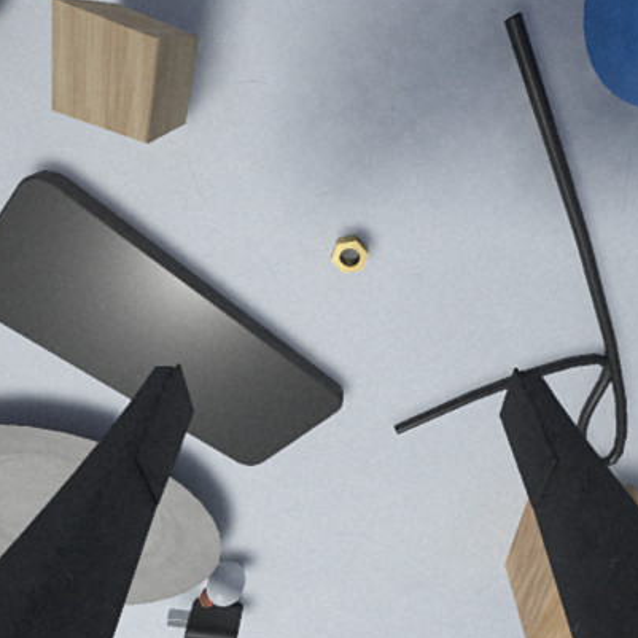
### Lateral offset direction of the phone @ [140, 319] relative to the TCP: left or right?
left

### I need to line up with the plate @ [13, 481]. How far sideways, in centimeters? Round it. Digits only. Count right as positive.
-19

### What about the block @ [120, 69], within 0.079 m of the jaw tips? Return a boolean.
False

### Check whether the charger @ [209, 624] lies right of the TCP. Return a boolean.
False

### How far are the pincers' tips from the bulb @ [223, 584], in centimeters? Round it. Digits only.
25

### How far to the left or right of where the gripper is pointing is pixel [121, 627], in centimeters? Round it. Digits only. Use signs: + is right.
-19

